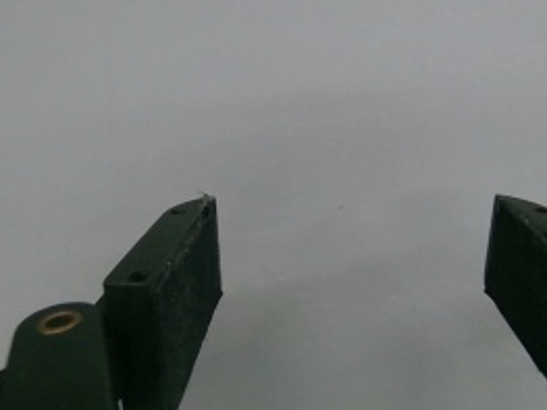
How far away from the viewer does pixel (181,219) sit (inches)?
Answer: About 3.6 in
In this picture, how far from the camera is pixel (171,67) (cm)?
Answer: About 18.1 cm
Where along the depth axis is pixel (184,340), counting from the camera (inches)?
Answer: About 3.1 in
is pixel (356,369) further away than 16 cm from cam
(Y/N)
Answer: N
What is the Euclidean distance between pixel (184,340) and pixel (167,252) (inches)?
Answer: About 0.6 in
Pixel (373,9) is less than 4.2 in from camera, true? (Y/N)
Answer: N
